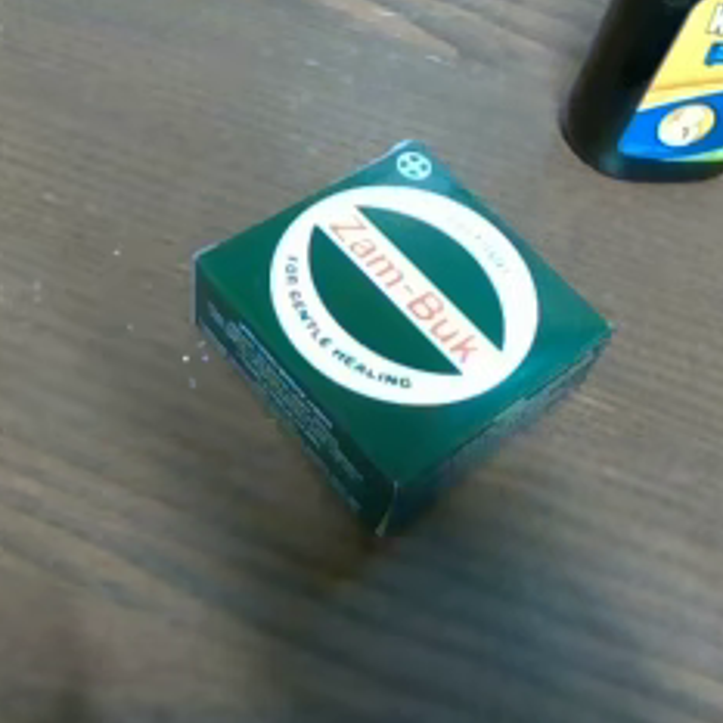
To grasp the green Zam-Buk box, the gripper must open about 6.5 cm.
The depth of the green Zam-Buk box is 20.4 cm.
